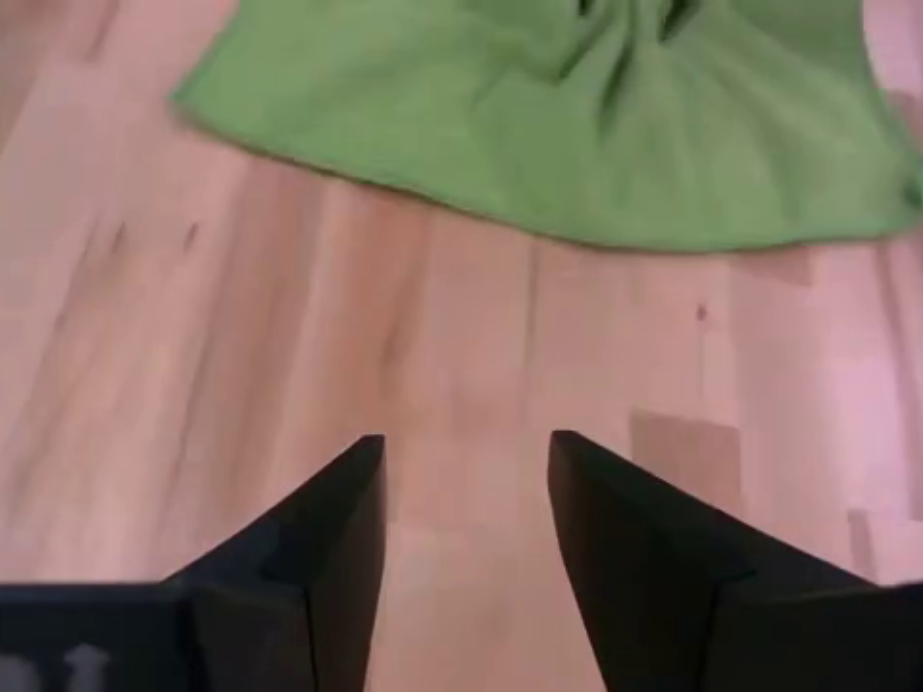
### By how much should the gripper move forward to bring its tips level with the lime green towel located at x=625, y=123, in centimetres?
Roughly 22 cm.

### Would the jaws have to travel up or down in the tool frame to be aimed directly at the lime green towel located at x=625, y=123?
Go up.

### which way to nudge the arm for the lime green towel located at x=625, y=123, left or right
That's right.

